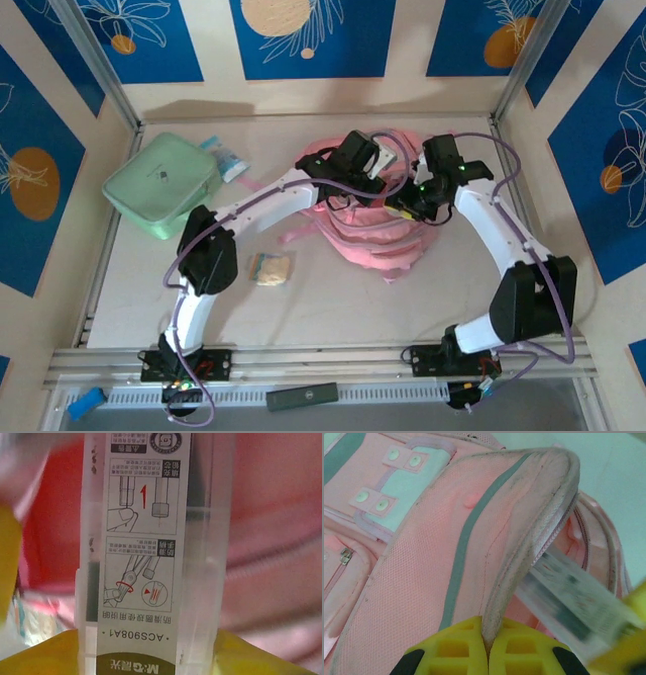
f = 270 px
point column 86, row 665 depth - 7.6 cm
point column 269, row 593 distance from lens - 22.0 cm
range to point column 316, row 630 - 21.1 cm
distance from camera to point column 122, row 538 - 7.2 cm
camera-to-point column 186, row 555 distance - 7.1 cm
closest to lens, point column 297, row 456 or point column 85, row 514 - point column 85, row 514
spatial distance point column 186, row 555 to point column 297, row 456 - 15.7 cm
